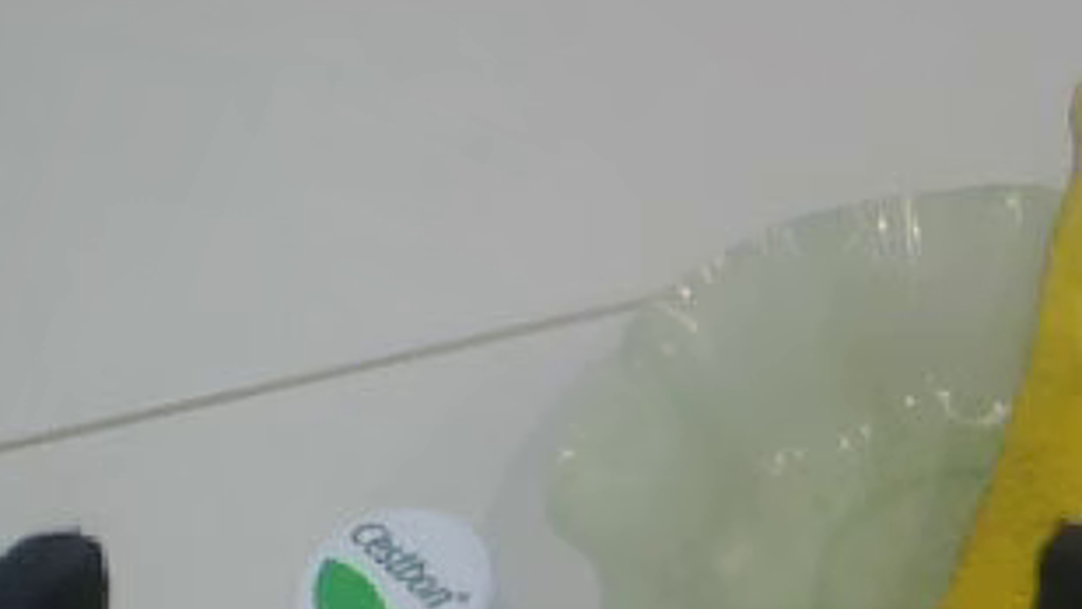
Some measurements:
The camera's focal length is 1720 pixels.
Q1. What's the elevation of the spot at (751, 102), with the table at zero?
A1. 0.000 meters

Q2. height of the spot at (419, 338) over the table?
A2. 0.000 meters

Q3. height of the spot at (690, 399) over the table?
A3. 0.037 meters

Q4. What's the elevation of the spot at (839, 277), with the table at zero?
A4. 0.044 meters

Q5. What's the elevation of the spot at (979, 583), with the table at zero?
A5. 0.039 meters

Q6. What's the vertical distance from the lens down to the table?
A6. 0.377 meters

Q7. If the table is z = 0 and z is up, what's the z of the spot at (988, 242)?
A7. 0.048 meters

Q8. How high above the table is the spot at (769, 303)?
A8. 0.044 meters

